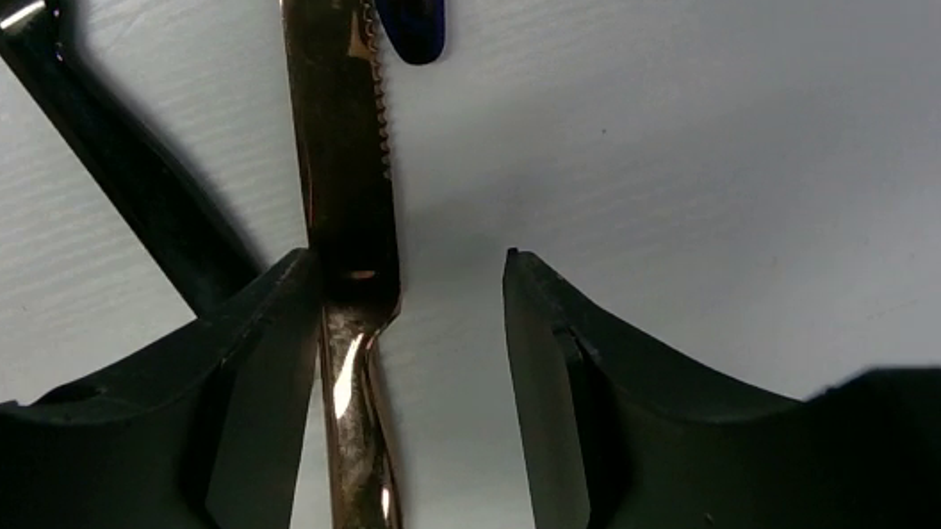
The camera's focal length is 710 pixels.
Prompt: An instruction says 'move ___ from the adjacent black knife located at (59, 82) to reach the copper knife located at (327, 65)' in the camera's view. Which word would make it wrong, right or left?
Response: Left.

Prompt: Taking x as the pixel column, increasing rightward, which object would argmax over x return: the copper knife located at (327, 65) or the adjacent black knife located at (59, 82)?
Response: The copper knife.

